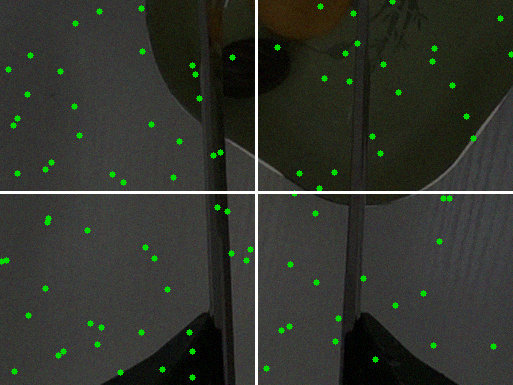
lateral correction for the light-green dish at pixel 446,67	right
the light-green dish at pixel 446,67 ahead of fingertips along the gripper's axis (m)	0.133
